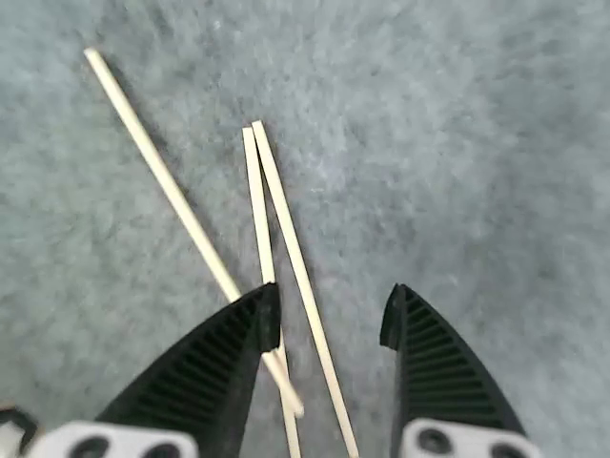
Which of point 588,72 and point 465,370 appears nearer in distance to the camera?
point 465,370

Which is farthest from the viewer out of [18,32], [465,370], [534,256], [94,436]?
[534,256]

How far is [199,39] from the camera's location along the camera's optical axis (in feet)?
0.57

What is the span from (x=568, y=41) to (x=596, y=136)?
0.160ft

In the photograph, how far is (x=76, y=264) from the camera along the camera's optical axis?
0.20 m

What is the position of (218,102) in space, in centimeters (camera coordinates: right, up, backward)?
(-3.5, 5.2, -18.3)

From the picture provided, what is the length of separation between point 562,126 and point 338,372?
166mm

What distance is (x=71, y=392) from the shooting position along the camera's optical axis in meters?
0.22

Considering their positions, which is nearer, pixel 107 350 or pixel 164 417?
pixel 164 417

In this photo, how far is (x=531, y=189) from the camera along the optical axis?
0.21 metres

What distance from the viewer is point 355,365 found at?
233 millimetres

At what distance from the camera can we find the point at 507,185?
0.696ft

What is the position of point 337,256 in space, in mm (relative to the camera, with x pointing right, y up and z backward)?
(18, -15, -211)

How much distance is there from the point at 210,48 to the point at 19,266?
0.13m

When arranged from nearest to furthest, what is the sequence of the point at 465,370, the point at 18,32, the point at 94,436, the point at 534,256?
1. the point at 94,436
2. the point at 465,370
3. the point at 18,32
4. the point at 534,256

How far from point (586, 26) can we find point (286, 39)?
0.14m

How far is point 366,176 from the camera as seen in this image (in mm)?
201

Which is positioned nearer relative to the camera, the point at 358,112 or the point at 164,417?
the point at 164,417

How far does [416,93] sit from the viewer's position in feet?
0.63

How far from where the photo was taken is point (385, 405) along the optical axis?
0.24 metres

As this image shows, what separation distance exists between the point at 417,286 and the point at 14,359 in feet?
0.66

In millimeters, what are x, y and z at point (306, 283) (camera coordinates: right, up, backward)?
(3, -29, -210)

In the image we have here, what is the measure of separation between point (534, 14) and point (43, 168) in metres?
0.22
